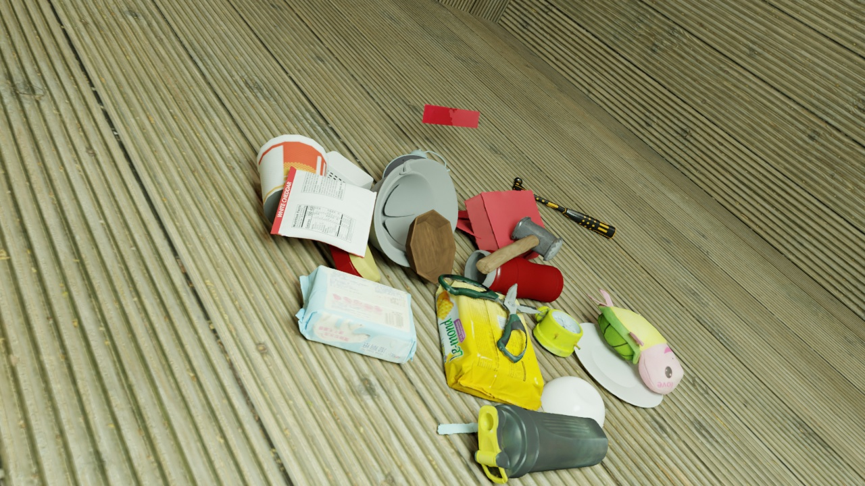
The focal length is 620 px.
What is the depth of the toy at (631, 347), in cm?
121.2
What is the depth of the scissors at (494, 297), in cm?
101.9
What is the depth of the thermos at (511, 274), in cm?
120.3
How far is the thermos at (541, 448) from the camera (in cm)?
87.2
